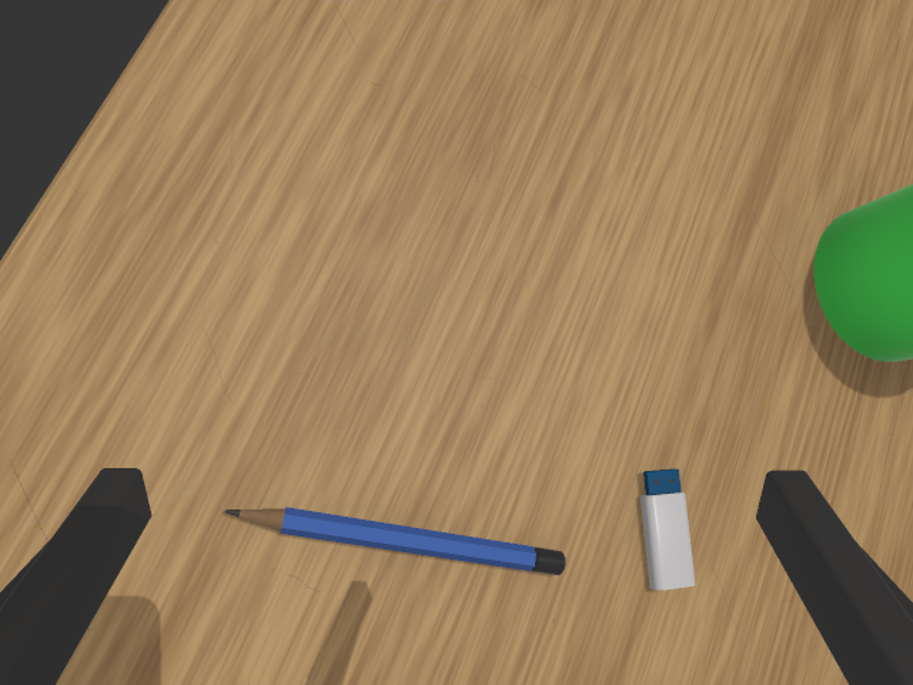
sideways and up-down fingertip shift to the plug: Right by 8.0 cm, down by 12.3 cm.
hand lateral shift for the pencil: Left by 1.7 cm.
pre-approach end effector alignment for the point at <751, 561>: Right by 11.8 cm, down by 14.6 cm.
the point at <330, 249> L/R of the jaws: Left.
